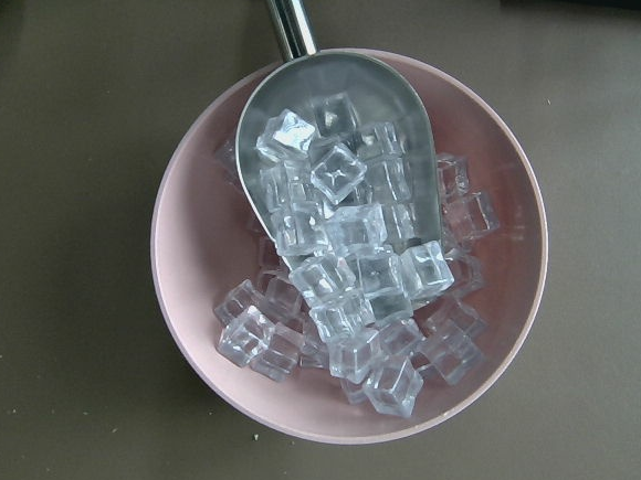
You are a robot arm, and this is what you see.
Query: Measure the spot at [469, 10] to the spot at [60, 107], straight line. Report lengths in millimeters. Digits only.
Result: 303
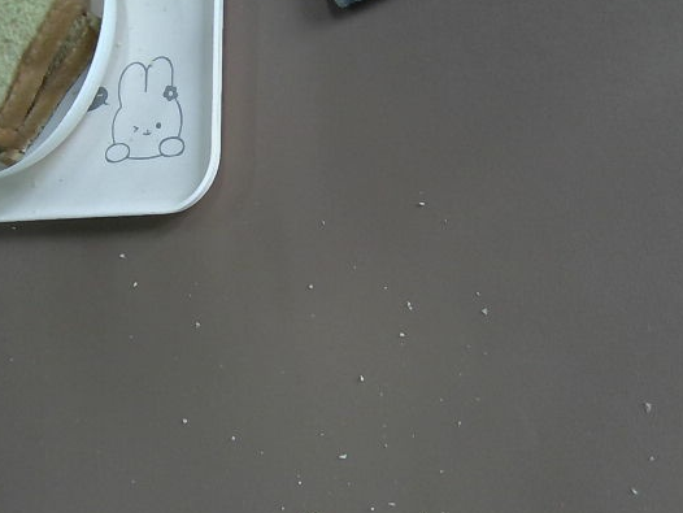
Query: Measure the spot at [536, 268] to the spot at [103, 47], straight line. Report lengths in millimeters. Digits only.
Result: 289
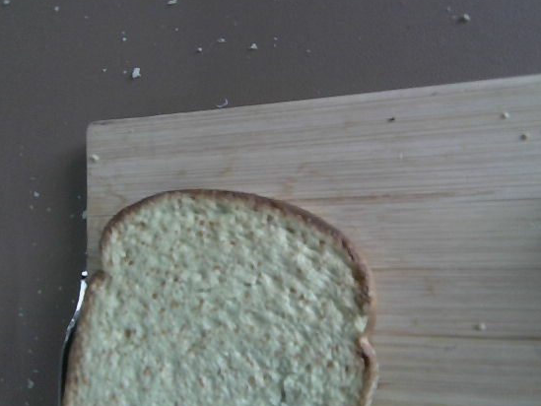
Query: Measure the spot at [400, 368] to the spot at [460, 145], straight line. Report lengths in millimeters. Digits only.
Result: 80
